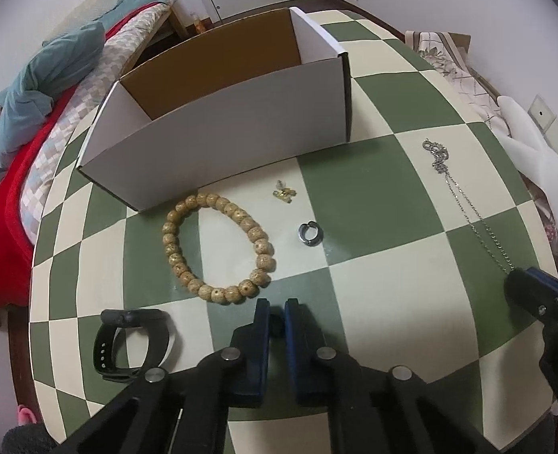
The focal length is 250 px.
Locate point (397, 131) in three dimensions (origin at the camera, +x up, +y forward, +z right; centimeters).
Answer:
(7.2, 15.8, 8.8)

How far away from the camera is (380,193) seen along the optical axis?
14.3 centimetres

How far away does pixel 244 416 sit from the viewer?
108 millimetres

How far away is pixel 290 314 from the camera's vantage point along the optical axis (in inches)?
4.14

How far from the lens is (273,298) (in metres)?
0.133

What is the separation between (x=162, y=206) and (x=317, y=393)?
0.171 metres

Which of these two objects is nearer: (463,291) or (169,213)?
(463,291)

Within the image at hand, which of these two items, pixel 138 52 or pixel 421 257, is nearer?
pixel 421 257

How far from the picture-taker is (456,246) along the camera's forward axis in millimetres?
119

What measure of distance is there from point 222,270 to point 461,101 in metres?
0.252

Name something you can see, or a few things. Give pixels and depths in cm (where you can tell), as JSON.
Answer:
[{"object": "open white box", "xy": [225, 129], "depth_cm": 13.3}, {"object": "green-and-cream checked table", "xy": [393, 290], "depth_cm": 12.0}, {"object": "black watch band", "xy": [105, 346]}, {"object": "wooden bead bracelet", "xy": [171, 246]}, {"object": "silver ring", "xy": [310, 234]}]

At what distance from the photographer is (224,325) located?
133 mm

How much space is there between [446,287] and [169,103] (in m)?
0.283

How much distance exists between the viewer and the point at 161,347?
0.401ft

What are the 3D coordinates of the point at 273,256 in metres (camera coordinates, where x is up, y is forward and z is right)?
(-0.017, 0.143, -0.003)

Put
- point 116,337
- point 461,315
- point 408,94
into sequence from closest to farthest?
point 461,315
point 116,337
point 408,94

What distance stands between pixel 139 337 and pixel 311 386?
136 millimetres

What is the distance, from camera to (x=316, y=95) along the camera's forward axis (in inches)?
4.78
